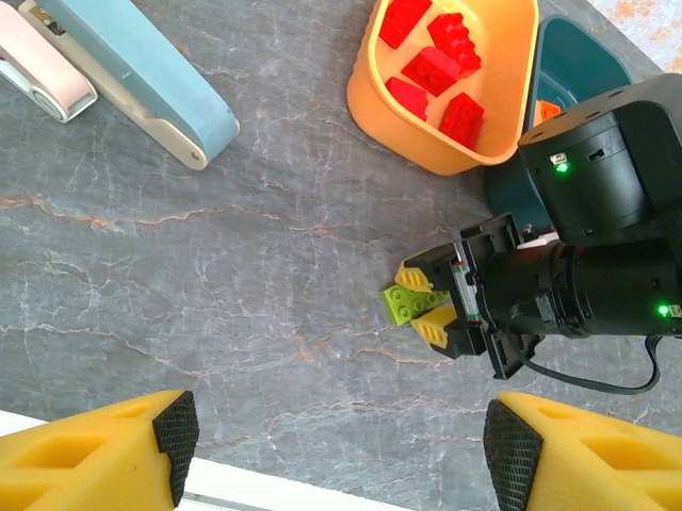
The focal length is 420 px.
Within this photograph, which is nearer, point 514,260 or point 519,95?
point 514,260

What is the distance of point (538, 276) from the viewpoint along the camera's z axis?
0.24 m

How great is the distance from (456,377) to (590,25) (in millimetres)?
559

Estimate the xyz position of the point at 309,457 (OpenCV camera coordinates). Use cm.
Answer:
(-1.9, 14.8, 30.7)

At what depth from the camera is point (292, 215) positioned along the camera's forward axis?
337 millimetres

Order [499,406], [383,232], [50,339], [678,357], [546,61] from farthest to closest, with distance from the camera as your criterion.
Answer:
1. [678,357]
2. [546,61]
3. [383,232]
4. [50,339]
5. [499,406]

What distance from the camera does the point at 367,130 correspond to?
1.211 feet

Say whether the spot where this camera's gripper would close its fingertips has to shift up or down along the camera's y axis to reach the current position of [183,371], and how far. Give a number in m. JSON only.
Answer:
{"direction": "down", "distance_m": 0.042}

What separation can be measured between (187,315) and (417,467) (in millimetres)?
223

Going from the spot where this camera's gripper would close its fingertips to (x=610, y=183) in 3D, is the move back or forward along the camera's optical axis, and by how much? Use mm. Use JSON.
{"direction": "forward", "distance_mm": 90}

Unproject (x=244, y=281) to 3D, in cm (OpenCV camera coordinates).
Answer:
(-6.7, 1.9, 31.0)

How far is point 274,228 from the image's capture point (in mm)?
328

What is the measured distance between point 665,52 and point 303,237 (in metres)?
0.69

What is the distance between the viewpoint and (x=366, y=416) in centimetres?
33.2

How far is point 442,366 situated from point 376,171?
0.606ft

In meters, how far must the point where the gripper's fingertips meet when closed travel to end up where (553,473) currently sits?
0.04

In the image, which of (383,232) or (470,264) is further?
(383,232)

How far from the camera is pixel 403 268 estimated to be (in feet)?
1.10

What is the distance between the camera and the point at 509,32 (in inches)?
17.59

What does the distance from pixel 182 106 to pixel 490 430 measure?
9.96 inches

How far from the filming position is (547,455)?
2.70 inches

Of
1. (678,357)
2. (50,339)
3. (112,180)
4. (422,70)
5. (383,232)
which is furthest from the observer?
(678,357)

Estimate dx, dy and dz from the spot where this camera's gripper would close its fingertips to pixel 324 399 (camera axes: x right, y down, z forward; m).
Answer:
(-0.010, 0.075, 0.226)

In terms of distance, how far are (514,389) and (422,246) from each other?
16.8 centimetres

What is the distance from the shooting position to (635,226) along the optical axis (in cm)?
18.7

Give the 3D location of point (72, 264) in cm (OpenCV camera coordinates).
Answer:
(-16.7, 0.5, 26.4)

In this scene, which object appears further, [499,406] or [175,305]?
[175,305]
